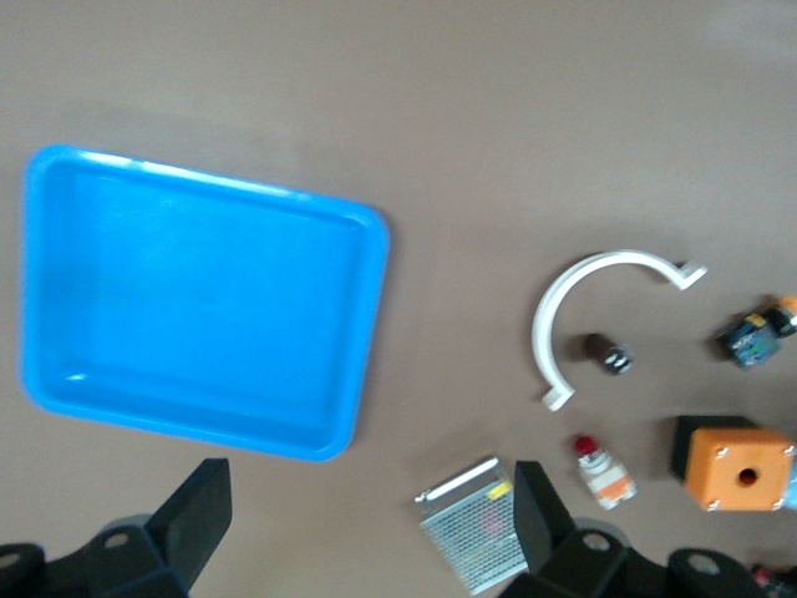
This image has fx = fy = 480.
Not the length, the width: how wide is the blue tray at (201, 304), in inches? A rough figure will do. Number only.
13
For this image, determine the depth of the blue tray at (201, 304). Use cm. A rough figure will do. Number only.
49
